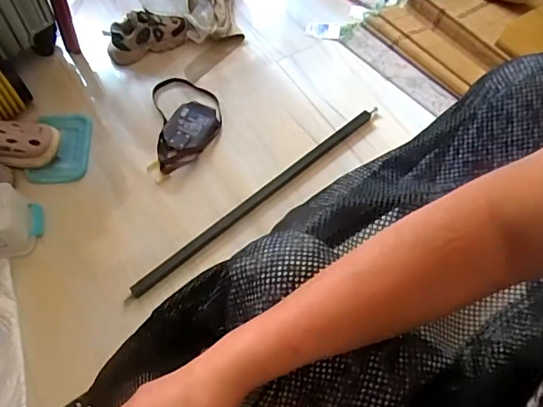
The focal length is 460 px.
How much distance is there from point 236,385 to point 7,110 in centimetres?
94.6

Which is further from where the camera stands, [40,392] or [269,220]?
[269,220]

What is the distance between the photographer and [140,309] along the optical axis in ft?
2.757

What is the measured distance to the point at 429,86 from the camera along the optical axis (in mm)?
1128

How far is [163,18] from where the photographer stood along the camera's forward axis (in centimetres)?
113.7

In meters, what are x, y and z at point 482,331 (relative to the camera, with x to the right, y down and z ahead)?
(0.181, 0.110, 0.403)

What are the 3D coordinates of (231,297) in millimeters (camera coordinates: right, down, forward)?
(-35, 82, 398)

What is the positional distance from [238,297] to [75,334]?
0.567 metres

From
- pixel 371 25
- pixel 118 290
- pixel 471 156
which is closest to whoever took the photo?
pixel 471 156

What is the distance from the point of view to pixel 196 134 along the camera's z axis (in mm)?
1031

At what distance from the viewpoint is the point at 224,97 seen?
108.4cm

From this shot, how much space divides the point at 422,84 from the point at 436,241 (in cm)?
92.0

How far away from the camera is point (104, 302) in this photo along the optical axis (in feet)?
2.842

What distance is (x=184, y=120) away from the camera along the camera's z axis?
1044 mm

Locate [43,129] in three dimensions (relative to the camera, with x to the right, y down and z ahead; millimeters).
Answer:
(-492, -160, 971)

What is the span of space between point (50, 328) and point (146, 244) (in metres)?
0.234

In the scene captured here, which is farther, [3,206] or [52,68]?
[52,68]

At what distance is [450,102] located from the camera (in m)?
1.103

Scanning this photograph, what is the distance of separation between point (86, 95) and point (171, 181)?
35.3 cm

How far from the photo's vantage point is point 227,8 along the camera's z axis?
4.106 feet

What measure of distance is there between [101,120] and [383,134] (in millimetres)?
663

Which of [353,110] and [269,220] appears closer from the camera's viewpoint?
[269,220]

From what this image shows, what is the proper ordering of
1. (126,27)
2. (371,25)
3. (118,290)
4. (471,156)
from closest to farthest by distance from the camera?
(471,156), (118,290), (126,27), (371,25)
